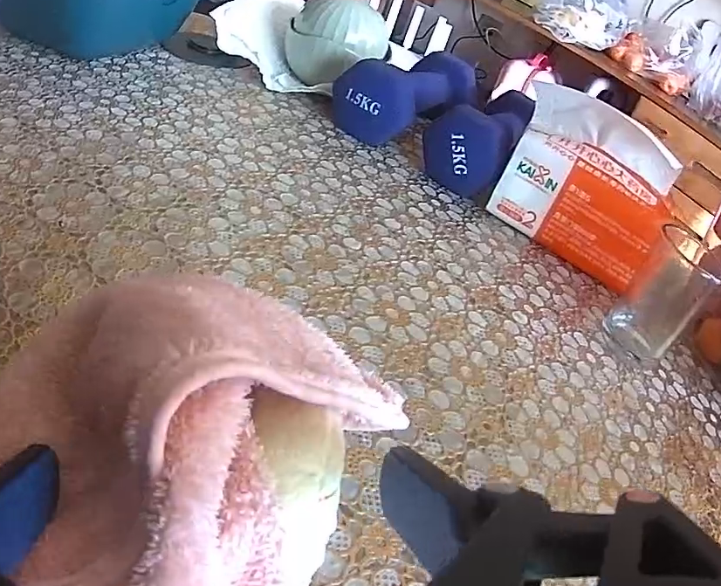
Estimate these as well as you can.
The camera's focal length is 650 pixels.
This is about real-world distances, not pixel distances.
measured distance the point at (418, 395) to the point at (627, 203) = 0.232 m
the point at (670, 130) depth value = 1.417 m
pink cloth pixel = (185, 409)
